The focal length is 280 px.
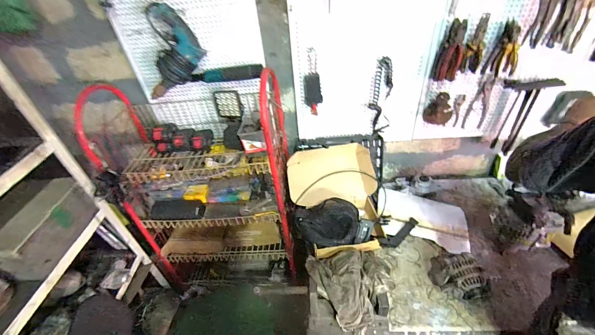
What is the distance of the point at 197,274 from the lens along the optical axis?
1505 mm

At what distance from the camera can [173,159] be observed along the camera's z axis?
3.943 feet

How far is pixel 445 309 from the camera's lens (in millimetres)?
945

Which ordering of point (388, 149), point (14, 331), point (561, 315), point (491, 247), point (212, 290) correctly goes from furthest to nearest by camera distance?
point (212, 290)
point (388, 149)
point (491, 247)
point (14, 331)
point (561, 315)

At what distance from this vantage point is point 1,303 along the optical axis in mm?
778

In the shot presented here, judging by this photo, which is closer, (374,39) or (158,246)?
(374,39)

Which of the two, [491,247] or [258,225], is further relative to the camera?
[258,225]

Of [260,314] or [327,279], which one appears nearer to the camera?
[327,279]

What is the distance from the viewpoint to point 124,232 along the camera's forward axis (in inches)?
49.70

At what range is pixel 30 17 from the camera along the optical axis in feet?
3.13

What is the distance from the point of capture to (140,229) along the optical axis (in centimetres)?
131.4

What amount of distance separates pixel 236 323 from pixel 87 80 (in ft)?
4.22

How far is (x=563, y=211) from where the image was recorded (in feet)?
3.04

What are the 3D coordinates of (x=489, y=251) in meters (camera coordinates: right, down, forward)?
(0.732, 0.320, 1.066)

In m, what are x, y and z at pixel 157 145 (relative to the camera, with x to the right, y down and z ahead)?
(-0.581, -0.091, 1.166)

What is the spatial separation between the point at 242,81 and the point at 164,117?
15.70 inches

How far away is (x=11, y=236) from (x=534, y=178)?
1453mm

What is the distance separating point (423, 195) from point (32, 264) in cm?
147.8

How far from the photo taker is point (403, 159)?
1.40 metres

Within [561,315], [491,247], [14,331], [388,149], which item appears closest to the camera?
[561,315]

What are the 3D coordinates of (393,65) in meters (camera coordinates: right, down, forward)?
(0.368, -0.388, 1.070)

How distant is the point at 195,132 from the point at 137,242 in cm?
59.5

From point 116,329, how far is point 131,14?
123.0 cm
